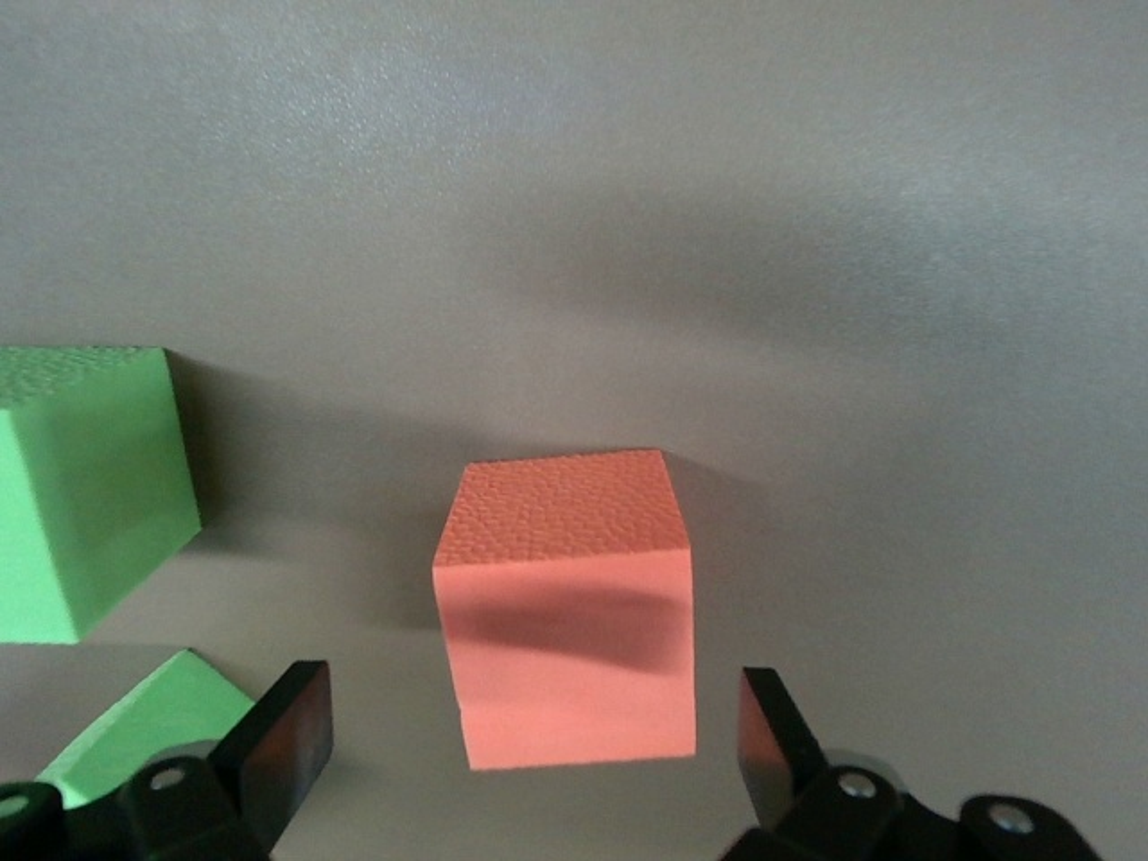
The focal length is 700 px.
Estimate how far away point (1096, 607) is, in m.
0.23
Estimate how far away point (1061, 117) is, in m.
0.18
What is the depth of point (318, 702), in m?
0.14
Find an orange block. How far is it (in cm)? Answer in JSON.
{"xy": [565, 610], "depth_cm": 16.4}
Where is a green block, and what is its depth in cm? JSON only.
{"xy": [83, 485], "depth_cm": 16.8}
